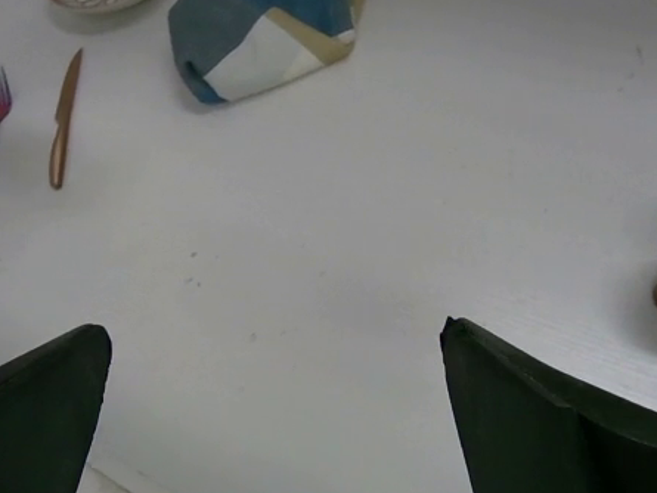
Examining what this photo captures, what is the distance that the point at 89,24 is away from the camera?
750mm

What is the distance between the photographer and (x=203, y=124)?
0.63 m

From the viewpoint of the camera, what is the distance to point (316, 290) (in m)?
0.52

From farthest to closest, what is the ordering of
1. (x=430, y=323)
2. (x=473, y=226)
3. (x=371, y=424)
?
(x=473, y=226) → (x=430, y=323) → (x=371, y=424)

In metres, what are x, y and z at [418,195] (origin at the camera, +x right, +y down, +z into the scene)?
(0.083, -0.047, 0.547)

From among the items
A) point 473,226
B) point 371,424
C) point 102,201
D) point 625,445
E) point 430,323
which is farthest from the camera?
point 102,201

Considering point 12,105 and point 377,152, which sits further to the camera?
point 12,105

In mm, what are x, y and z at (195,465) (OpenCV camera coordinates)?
(-108, 178, 464)

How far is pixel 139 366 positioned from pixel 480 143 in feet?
1.24

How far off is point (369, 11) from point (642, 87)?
295mm

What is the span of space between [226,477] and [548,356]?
0.27 meters

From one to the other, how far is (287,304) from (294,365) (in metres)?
0.06

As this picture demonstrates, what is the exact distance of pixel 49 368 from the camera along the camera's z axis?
111mm

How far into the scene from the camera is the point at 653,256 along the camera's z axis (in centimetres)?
48.7

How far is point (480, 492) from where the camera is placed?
0.12 m

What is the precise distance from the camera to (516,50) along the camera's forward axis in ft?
2.00

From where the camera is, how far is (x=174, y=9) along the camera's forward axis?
2.093ft

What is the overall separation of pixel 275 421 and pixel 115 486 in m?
0.14

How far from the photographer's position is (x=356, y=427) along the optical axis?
1.506 feet

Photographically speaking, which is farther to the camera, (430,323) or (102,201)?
(102,201)

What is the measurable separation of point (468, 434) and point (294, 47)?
21.98 inches

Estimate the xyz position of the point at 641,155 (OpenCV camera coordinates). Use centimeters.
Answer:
(27.7, -8.0, 53.2)

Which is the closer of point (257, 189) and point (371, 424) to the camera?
point (371, 424)
